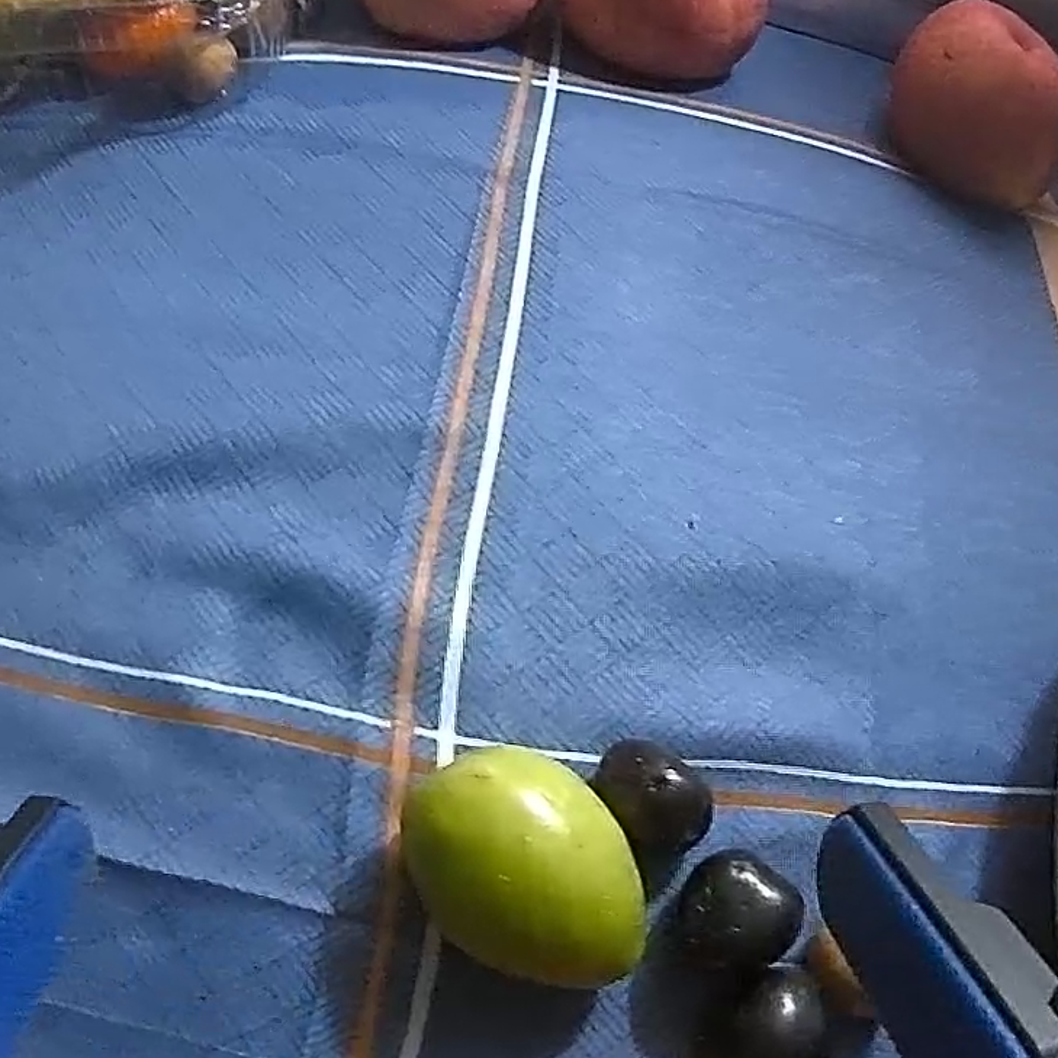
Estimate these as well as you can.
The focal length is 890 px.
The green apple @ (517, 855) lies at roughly 0.149 meters from the camera.
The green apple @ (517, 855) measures 0.038 meters across.
